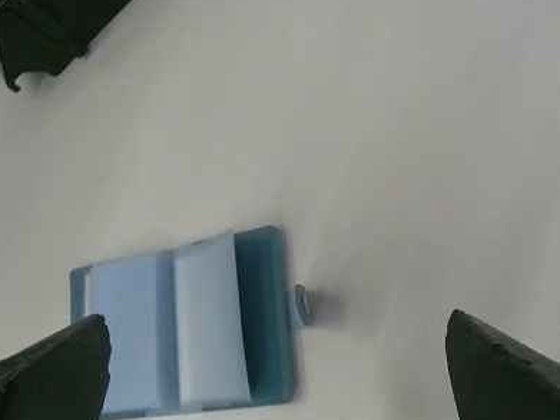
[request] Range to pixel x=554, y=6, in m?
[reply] 0.316 metres.
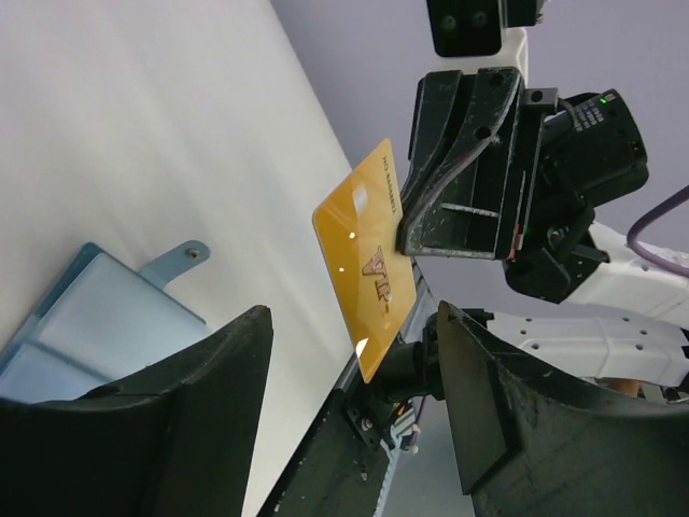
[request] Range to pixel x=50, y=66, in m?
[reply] 0.296 metres.
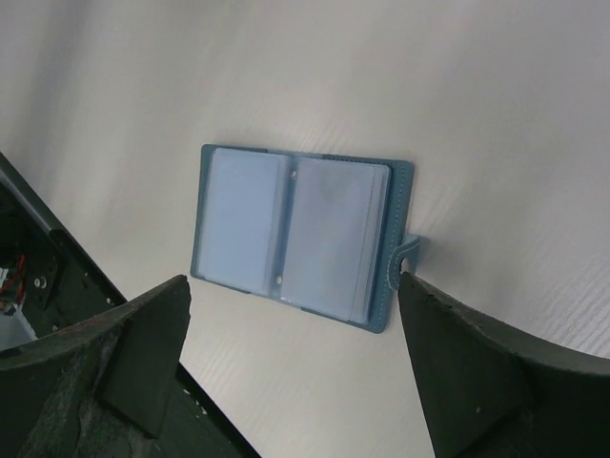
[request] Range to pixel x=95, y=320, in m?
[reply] 0.097 metres.
